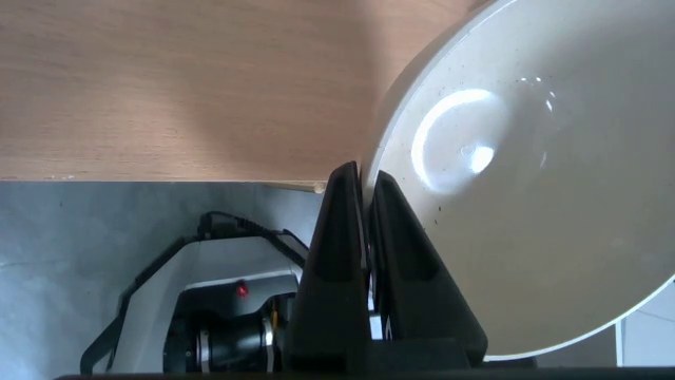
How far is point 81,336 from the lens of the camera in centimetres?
82.9

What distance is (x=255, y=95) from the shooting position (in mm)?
176

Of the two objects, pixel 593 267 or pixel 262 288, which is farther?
pixel 262 288

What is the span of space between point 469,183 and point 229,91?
126 millimetres

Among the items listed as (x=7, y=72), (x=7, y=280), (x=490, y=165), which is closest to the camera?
(x=7, y=72)

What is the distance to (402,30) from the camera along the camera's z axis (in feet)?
0.745

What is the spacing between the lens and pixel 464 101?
0.483 ft

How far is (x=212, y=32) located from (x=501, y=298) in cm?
18.4

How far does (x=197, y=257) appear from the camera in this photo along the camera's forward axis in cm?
78.6

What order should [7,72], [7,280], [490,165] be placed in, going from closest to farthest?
[7,72], [490,165], [7,280]

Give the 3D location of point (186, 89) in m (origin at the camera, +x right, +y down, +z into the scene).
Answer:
(-0.070, -0.049, 0.158)

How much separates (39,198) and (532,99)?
0.914 meters

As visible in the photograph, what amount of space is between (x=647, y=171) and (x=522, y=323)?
0.082m

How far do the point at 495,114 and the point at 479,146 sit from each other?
0.051 feet

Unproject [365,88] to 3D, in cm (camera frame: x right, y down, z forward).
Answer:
(1.8, -6.6, 21.3)

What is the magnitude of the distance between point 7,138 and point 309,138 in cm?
12.8

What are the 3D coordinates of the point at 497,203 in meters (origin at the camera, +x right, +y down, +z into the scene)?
(0.079, 0.004, 0.167)

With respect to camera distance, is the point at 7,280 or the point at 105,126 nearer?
the point at 105,126

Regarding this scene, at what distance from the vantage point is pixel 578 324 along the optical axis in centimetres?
14.5

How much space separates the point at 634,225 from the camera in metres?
0.145

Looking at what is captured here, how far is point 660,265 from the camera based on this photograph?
0.137m

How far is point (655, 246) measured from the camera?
0.457 ft
